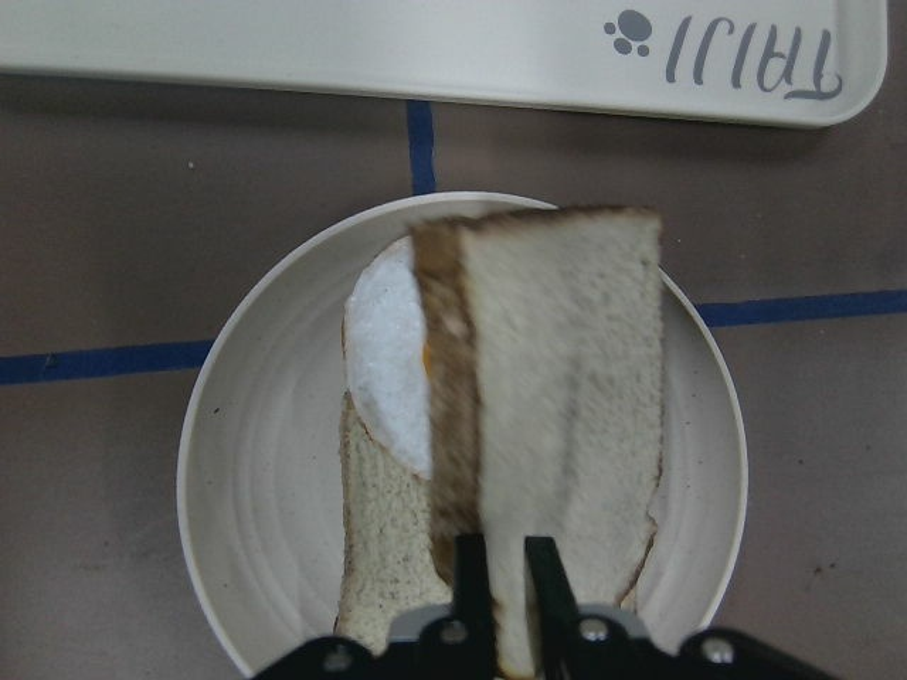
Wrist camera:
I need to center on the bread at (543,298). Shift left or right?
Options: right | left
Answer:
right
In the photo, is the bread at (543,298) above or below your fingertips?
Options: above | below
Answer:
above
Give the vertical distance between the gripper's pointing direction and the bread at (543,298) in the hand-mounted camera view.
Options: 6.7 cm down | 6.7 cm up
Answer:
6.7 cm up
